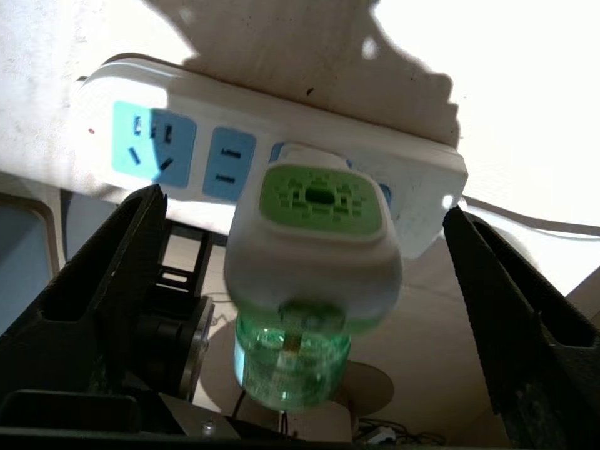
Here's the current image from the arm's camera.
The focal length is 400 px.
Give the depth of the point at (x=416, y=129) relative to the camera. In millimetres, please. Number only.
196
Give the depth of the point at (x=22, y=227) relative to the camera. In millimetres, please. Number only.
1038
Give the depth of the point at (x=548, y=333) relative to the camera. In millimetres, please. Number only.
85
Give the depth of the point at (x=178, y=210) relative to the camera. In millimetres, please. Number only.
193
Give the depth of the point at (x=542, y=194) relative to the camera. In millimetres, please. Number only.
214
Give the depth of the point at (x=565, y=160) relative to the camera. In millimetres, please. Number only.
204
